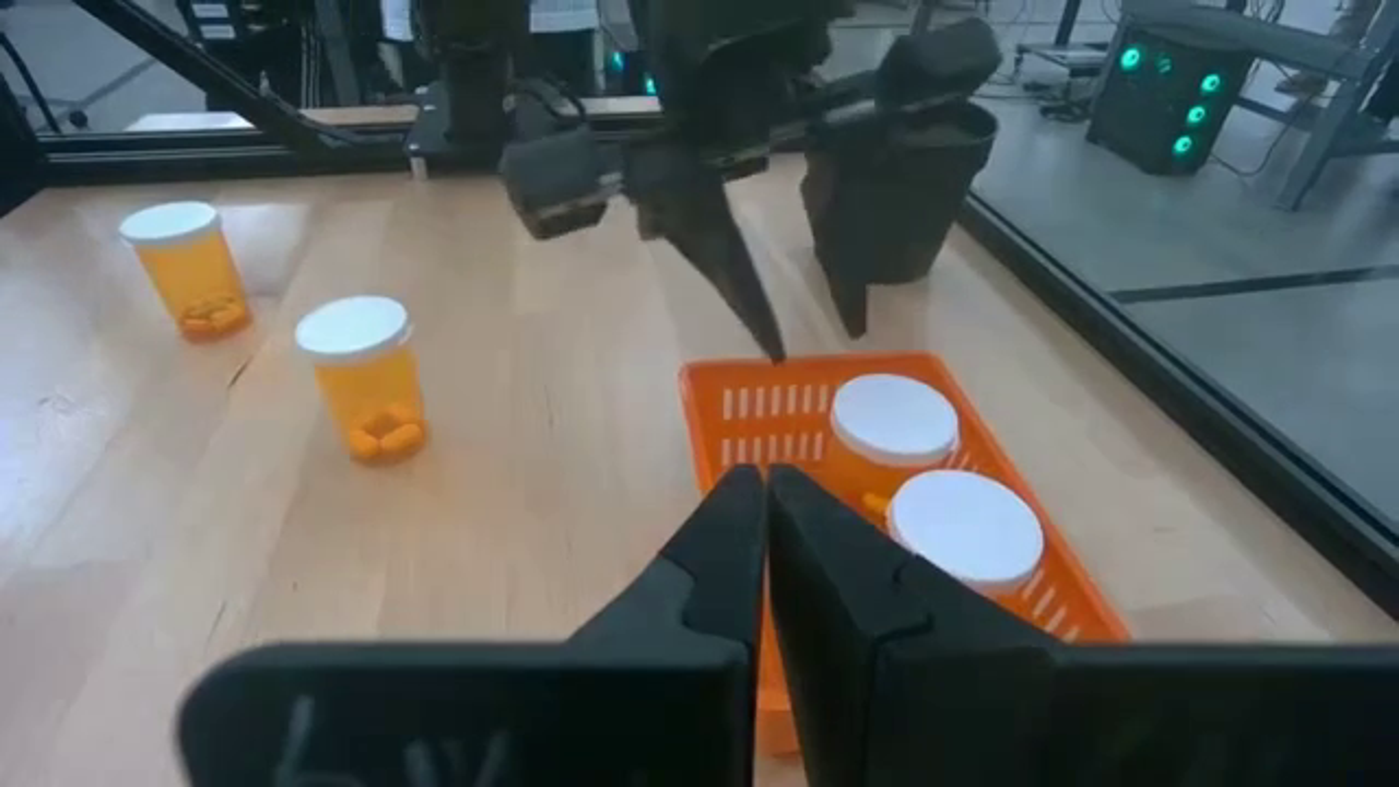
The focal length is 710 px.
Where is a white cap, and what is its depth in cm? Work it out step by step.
Location: (890, 416)
Edge pixels: (831, 420), (956, 420)
Size in the image = 956 − 831 = 125 px
Physical size ≈ 4.6 cm
Depth = focal length × physical size ÷ size in the image = 710 × 4.6 ÷ 125 = 26.1 cm
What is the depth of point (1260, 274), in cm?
231.1
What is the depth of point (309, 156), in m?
0.580
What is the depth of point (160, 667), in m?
0.243
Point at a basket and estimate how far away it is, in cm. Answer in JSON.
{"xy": [755, 403], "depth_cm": 30.6}
